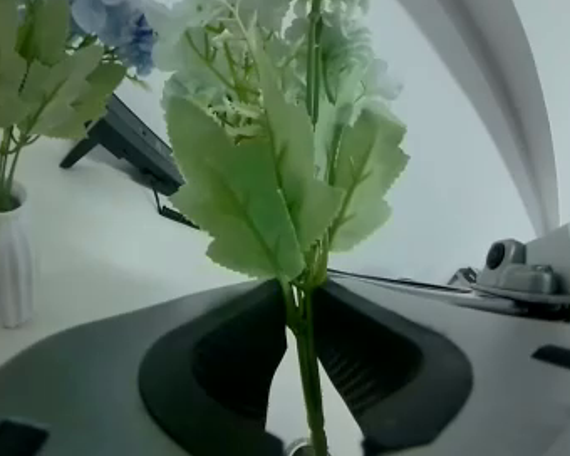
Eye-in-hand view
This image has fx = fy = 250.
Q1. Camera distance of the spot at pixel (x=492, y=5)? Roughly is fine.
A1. 319 mm

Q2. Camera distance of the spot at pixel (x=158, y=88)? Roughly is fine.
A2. 381 mm

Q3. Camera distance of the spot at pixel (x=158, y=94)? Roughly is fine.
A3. 391 mm

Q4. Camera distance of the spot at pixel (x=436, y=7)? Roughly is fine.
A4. 381 mm

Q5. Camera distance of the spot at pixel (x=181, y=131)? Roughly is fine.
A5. 91 mm

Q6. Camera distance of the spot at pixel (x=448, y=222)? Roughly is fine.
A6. 947 mm

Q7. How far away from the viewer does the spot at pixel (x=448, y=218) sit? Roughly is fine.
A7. 930 mm

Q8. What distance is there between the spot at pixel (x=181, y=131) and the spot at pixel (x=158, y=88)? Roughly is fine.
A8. 402 mm

